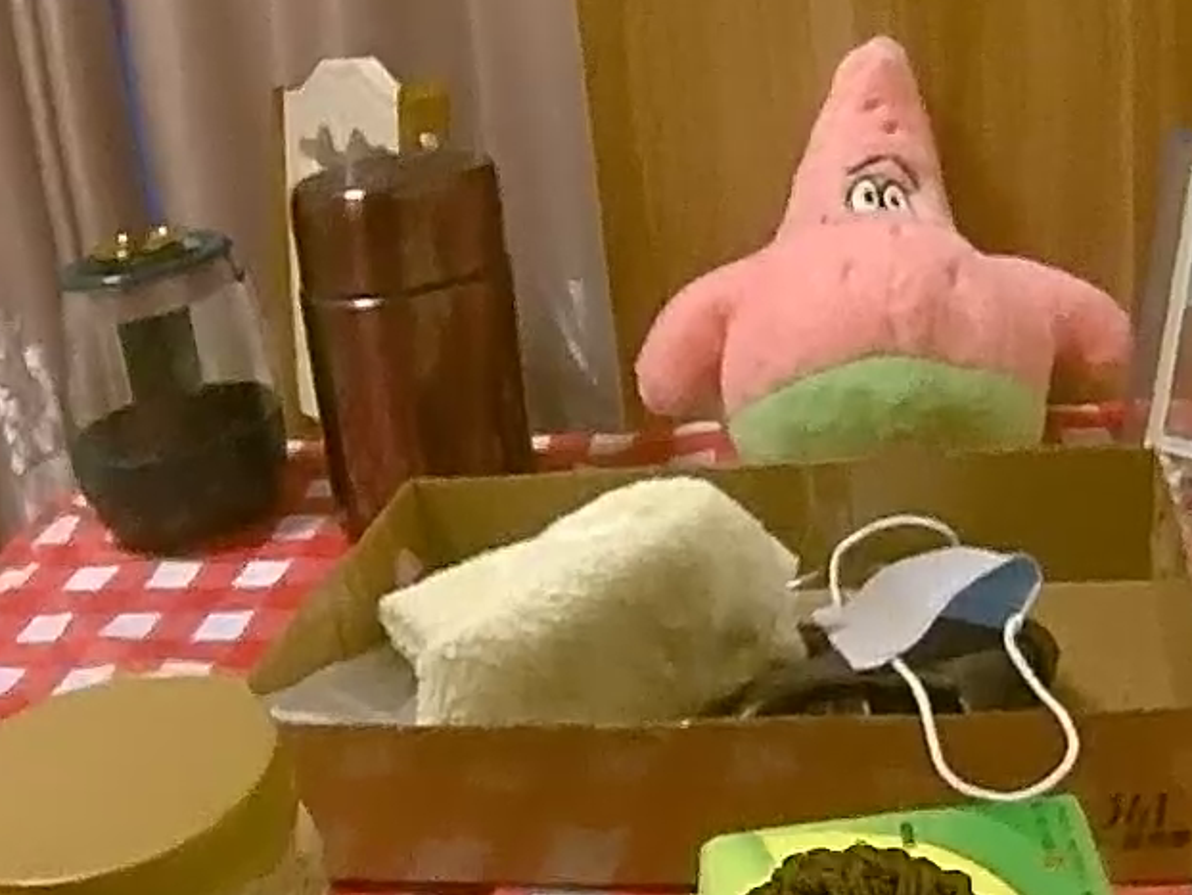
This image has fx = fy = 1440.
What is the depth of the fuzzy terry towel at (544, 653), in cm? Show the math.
True size ≈ 14.2 cm
Endpoints: (416, 713), (779, 544)
Size in pixels = √((779 − 416)² + (713 − 544)²) = 400 px
Depth = focal length × true size ÷ size in pixels = 1440 × 14.2 ÷ 400 = 51.1 cm
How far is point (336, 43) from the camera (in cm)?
153.4
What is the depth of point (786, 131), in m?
0.760
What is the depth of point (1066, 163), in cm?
75.2
